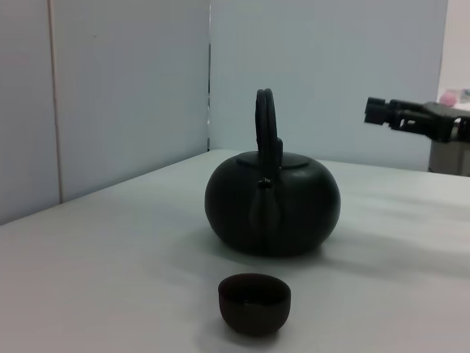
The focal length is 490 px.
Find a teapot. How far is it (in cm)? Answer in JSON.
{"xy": [273, 213], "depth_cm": 42.4}
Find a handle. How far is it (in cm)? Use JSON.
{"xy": [267, 122], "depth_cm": 44.3}
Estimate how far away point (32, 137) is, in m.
0.586
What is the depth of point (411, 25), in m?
0.776
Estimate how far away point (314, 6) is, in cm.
83.2
